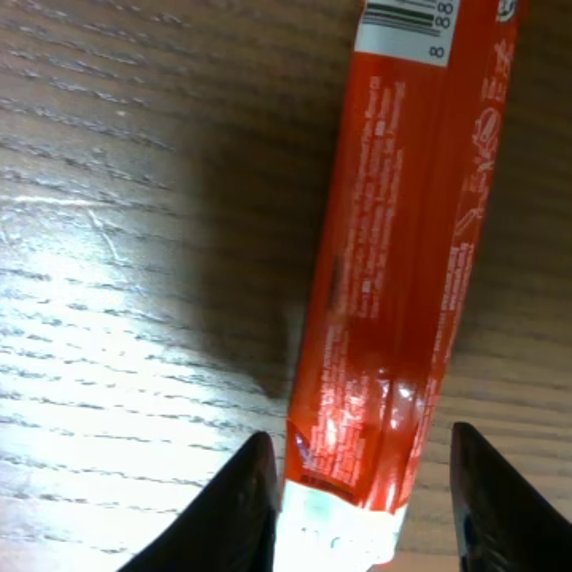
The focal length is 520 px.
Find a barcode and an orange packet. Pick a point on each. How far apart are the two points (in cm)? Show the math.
Barcode: pixel (409, 26), depth: about 7.9 cm
Orange packet: pixel (434, 45), depth: about 7.9 cm
Offset across the image: about 0.5 cm
Depth offset = 7.9 - 7.9 = 0.0 cm
Straight-line distance = sqrt(offset across the image^2 + depth offset^2) = sqrt(0.5^2 + 0.0^2) = 0.5 cm
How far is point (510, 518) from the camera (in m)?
0.06
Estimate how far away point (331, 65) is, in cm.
8.7
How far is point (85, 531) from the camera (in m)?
0.11
